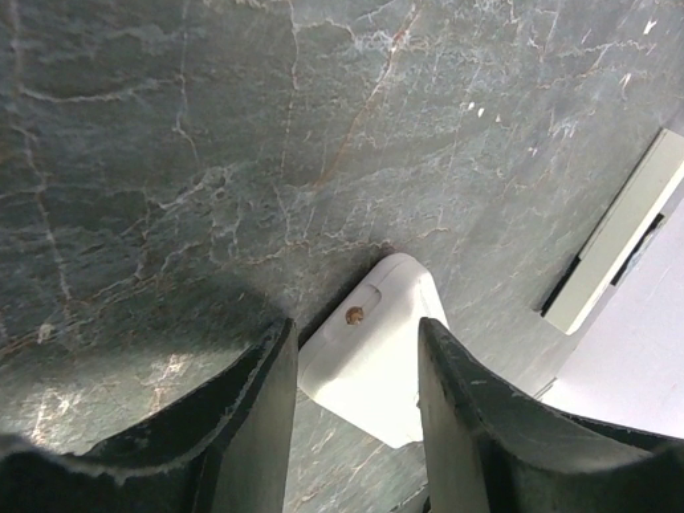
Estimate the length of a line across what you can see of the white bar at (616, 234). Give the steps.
Actual size ≈ 14.8 cm
Opposite edges: (554, 324), (683, 138)
Size in pixels = √((683 − 554)² + (324 − 138)²) = 226 px
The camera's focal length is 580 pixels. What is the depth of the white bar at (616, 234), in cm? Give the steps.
Distance = focal length × actual size ÷ size in pixels = 580 × 14.8 ÷ 226 = 38.0 cm
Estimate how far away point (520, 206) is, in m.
0.240
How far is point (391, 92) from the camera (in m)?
0.124
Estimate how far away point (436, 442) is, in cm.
10.5
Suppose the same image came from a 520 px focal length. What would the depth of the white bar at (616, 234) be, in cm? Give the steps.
Distance = focal length × actual size ÷ size in pixels = 520 × 14.8 ÷ 226 = 34.1 cm
